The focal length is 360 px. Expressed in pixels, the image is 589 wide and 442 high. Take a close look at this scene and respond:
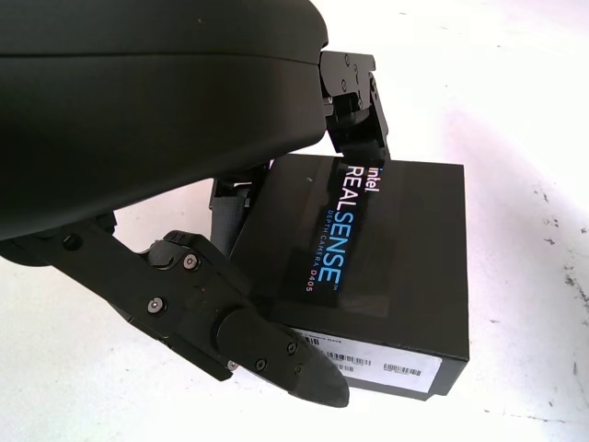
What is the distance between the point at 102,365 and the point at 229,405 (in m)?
0.082

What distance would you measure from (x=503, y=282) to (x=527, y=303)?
2.0 centimetres

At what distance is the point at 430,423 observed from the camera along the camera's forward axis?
0.202m

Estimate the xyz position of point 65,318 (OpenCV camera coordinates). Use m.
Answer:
(-0.148, 0.065, 0.231)

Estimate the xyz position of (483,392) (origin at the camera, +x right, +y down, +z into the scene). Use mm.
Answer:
(113, 105, 214)

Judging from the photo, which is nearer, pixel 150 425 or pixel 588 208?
pixel 150 425

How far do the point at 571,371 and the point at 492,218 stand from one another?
11.3cm

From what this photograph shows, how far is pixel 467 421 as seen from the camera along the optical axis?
204mm

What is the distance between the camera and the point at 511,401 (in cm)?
21.1

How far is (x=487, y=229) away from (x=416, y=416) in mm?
148

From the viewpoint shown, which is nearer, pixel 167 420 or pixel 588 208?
pixel 167 420

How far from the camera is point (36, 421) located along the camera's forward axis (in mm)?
201

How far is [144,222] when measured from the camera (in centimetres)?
29.2

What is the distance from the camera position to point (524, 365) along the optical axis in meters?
0.224

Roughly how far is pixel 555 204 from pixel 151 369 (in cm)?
32.2

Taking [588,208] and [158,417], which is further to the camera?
[588,208]

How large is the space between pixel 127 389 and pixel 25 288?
105 mm

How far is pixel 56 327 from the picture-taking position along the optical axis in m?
0.228

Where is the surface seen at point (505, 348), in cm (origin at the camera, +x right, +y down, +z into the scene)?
(13.6, 8.4, 22.9)

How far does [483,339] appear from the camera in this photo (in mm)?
233

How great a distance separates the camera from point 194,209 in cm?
30.0
